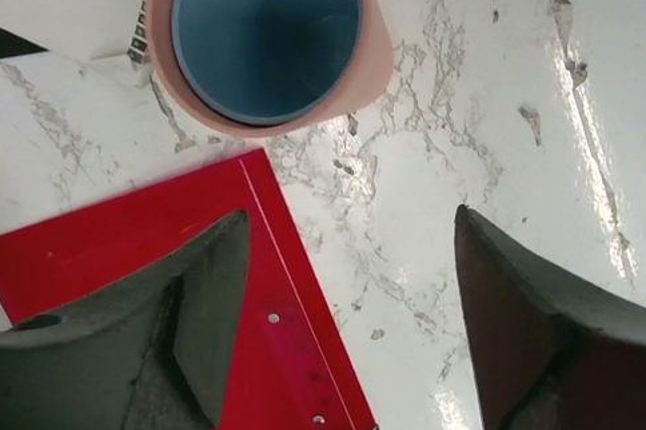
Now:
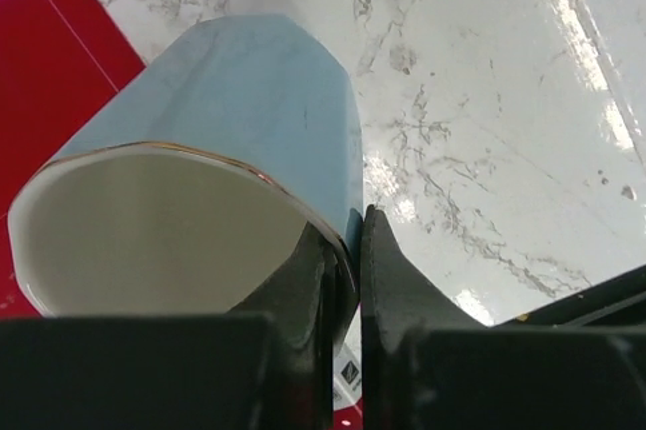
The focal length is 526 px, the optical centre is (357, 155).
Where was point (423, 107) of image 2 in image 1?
hidden
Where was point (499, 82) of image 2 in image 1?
hidden
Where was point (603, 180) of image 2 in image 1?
hidden
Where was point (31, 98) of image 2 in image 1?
hidden
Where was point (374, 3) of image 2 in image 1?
hidden
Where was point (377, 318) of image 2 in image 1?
on the gripper
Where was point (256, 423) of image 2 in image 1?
on the gripper
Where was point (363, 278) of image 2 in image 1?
on the gripper
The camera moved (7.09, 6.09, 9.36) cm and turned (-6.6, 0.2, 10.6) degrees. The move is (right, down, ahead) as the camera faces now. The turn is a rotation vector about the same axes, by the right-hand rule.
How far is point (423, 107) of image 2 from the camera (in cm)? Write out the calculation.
Same point in image 1: hidden, so can't triangulate
Depth by eye ≈ 25.9 cm
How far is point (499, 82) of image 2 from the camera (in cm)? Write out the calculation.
Same point in image 1: hidden, so can't triangulate
Depth by eye ≈ 25.2 cm
